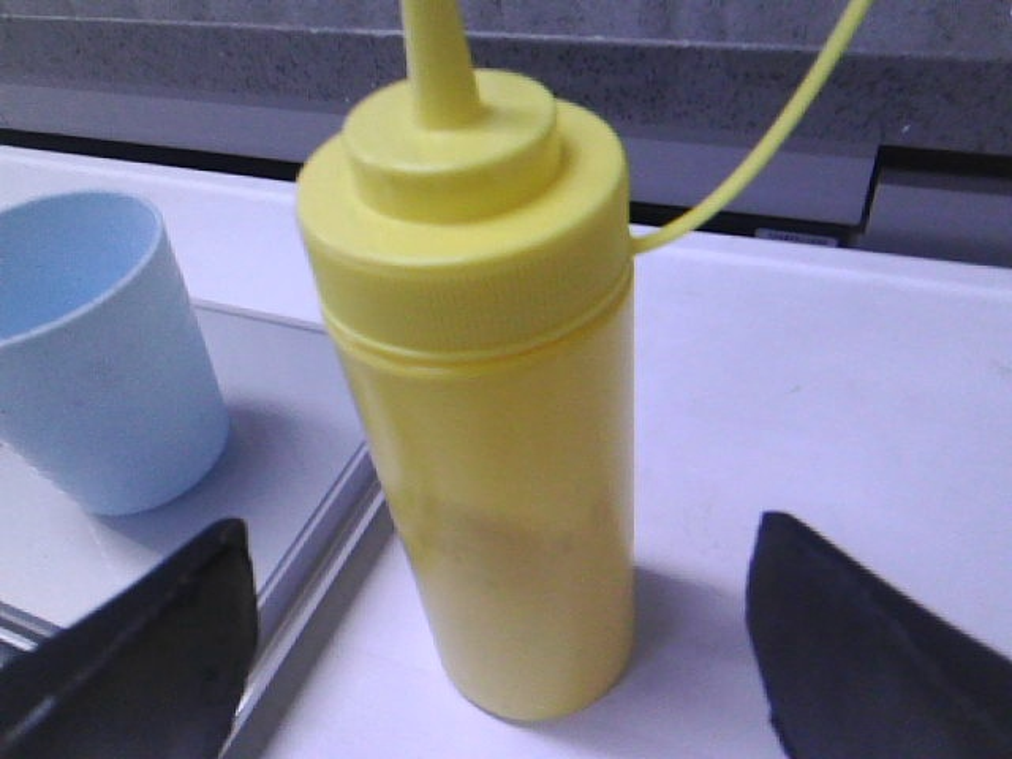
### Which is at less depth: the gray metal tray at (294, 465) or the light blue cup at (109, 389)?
Of the gray metal tray at (294, 465) and the light blue cup at (109, 389), the lower depth value goes to the light blue cup.

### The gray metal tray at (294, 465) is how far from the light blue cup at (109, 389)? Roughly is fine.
The segment joining the light blue cup at (109, 389) and the gray metal tray at (294, 465) has a length of 69 millimeters.

